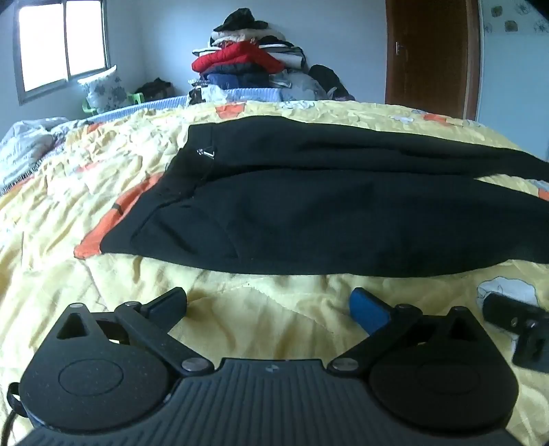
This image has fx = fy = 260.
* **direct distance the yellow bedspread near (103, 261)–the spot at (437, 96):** 268 centimeters
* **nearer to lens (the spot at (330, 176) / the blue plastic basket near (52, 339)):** blue plastic basket not visible
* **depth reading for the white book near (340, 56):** white book not found
